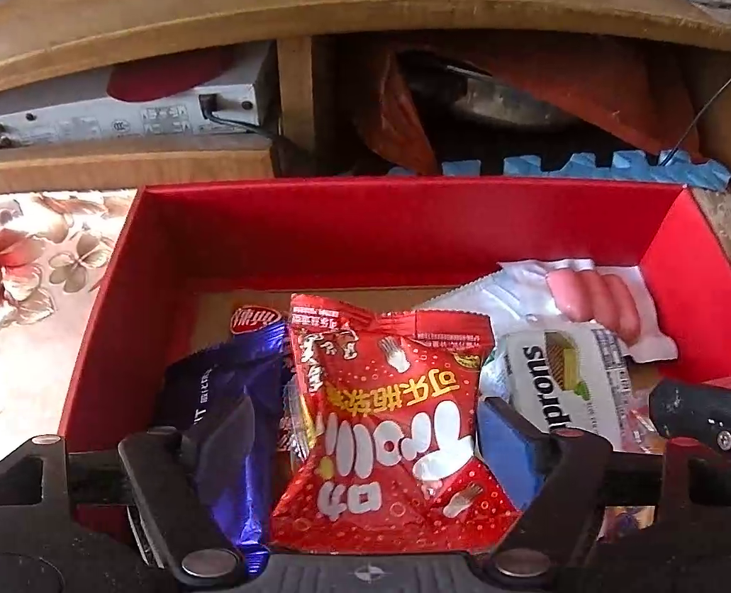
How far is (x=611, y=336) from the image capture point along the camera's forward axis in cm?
21.8

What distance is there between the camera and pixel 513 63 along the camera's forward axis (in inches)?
13.79

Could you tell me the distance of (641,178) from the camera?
0.348 meters

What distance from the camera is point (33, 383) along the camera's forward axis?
244 mm

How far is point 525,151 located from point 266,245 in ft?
0.730

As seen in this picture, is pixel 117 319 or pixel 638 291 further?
pixel 638 291

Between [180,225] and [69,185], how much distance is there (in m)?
0.118

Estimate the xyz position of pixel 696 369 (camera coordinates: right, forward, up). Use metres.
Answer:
(0.167, 0.229, -0.038)

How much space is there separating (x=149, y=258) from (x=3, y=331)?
4.89 inches

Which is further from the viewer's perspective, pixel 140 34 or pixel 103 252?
pixel 103 252

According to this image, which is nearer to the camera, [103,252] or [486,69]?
[103,252]

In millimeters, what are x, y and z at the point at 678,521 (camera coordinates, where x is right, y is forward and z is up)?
(45, 62, -33)

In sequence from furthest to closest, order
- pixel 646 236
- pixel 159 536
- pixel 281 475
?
pixel 646 236 → pixel 281 475 → pixel 159 536

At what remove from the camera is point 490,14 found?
9.61 inches

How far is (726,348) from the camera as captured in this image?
206 millimetres

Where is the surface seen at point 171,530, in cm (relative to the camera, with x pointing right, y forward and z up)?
(-2.8, 6.7, -3.4)

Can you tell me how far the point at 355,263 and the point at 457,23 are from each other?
138mm

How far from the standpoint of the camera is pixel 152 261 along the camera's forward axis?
237mm

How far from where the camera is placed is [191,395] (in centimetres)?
21.7

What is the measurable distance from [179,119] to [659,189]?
11.25 inches

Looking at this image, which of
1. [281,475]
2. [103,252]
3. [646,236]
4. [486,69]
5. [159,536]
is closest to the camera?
[159,536]

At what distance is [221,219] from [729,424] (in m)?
0.227

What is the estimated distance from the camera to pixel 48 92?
1.035ft
